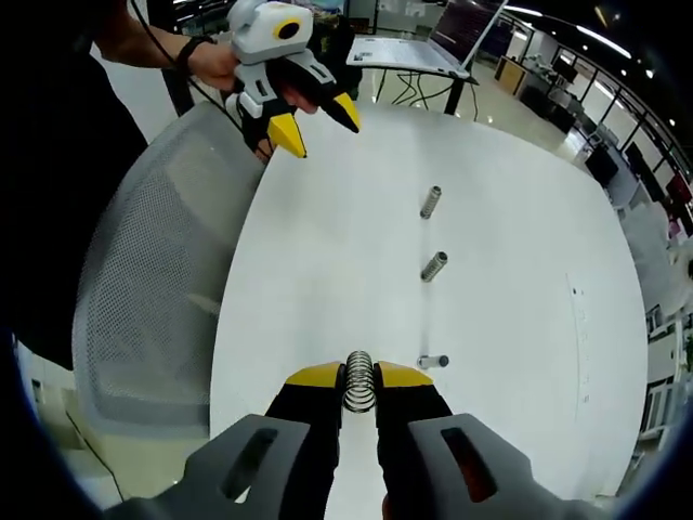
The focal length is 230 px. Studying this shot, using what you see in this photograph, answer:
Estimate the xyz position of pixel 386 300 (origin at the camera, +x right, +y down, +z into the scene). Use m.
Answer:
(0.036, 0.042, 0.268)

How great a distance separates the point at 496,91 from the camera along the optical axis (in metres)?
2.665

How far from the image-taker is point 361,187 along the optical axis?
34.0 cm

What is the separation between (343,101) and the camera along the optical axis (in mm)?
199

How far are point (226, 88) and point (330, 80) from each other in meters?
0.141

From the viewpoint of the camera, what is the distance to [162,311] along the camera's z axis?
0.228 m

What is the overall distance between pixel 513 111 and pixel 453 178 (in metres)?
3.770

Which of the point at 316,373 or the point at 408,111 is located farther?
the point at 408,111

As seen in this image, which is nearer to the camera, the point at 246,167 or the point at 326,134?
the point at 246,167

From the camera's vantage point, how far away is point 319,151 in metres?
0.377

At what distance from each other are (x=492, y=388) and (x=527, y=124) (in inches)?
151.21

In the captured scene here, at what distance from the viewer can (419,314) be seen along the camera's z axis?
26.2 cm

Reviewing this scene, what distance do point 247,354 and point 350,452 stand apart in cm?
16.3

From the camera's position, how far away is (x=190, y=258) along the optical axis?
277 millimetres

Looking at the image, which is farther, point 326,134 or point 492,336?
point 326,134

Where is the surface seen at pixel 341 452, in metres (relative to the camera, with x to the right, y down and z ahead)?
(-0.015, 0.206, 0.190)

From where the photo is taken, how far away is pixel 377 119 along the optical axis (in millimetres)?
438

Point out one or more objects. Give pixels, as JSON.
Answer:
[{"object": "spring", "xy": [357, 393]}]
